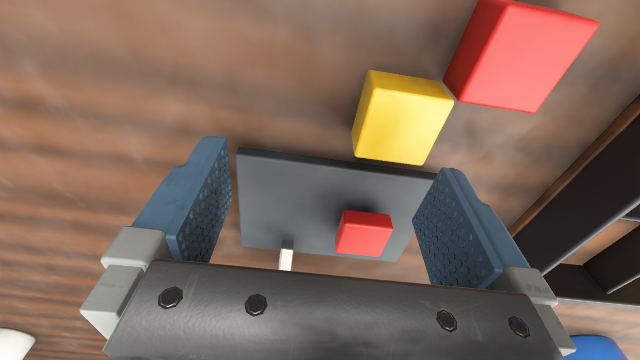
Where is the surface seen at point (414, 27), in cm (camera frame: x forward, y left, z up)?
(13.0, -4.5, 7.3)

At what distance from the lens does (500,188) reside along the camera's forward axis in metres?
0.20

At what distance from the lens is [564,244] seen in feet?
0.59

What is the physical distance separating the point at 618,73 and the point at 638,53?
0.034ft

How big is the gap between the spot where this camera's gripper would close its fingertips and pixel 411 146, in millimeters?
49

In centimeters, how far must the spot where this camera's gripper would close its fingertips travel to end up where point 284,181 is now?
6.0

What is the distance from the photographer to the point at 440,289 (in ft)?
0.22

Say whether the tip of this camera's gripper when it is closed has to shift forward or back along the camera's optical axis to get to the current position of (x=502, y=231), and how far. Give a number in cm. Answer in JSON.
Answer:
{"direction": "back", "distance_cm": 3.5}

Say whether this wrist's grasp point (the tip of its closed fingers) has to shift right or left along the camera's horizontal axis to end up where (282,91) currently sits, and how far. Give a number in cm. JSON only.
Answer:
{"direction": "left", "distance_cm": 2.6}

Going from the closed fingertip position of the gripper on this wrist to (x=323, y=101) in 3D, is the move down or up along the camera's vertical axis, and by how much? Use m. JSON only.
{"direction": "up", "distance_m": 0.047}

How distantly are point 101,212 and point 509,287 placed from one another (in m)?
0.28

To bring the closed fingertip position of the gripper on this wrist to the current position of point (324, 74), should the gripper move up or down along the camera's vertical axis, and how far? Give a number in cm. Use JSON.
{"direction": "up", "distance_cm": 5.8}

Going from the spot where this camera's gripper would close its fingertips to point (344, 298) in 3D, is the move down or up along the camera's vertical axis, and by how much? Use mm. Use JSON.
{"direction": "down", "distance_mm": 25}

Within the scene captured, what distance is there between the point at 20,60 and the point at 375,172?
206mm

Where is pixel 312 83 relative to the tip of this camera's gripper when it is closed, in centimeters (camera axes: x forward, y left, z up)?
(1.8, 0.9, 5.5)

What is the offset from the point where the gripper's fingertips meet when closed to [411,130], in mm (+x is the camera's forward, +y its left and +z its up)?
(7, -41, 27)

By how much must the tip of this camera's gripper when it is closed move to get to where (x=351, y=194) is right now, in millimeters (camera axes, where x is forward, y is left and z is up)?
(59, -17, -8)

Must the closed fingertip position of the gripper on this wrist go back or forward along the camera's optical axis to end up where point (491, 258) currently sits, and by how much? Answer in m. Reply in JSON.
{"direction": "back", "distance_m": 0.044}

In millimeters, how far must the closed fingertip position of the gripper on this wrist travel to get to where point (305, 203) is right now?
70

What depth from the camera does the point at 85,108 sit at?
16.1 centimetres
